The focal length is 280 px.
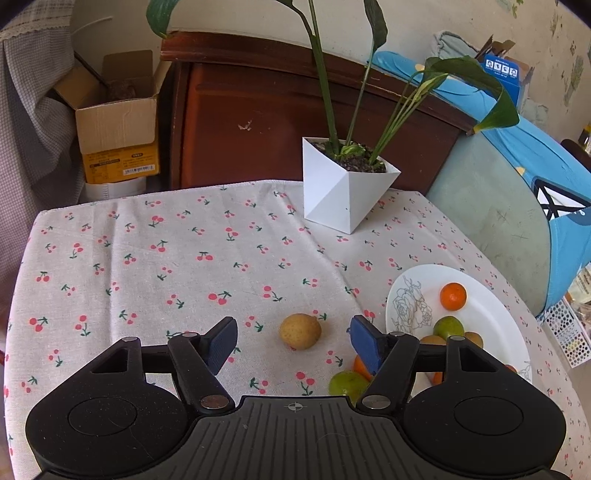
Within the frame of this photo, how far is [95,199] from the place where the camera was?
35.6 cm

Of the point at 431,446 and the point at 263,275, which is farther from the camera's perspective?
the point at 263,275

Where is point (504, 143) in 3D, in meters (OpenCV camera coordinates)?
(0.348, -0.187, 0.336)

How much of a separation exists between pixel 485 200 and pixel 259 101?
403 millimetres

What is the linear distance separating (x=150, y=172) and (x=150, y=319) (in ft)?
1.033

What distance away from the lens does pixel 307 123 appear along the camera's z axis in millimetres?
293

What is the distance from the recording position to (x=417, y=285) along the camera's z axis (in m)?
0.264

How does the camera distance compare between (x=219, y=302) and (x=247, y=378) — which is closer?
(x=247, y=378)

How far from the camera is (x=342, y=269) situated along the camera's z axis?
263 millimetres

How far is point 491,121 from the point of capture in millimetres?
109

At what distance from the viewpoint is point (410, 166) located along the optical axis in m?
0.417

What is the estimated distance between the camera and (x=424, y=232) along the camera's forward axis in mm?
370

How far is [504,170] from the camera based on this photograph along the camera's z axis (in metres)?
0.352

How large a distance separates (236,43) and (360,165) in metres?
0.171

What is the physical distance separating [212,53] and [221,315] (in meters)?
0.221

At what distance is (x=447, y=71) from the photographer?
15.6 cm

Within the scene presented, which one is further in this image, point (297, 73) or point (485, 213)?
point (485, 213)

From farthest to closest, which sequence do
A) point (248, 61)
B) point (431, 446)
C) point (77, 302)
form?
1. point (248, 61)
2. point (77, 302)
3. point (431, 446)

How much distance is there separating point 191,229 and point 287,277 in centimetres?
10.4

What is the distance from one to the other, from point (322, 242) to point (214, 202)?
0.411 ft

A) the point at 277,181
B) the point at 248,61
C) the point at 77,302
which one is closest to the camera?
the point at 77,302

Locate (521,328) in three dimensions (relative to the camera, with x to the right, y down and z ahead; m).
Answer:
(0.303, 0.098, 0.270)

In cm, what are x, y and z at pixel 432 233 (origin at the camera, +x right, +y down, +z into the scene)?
(20.0, -3.2, 37.2)
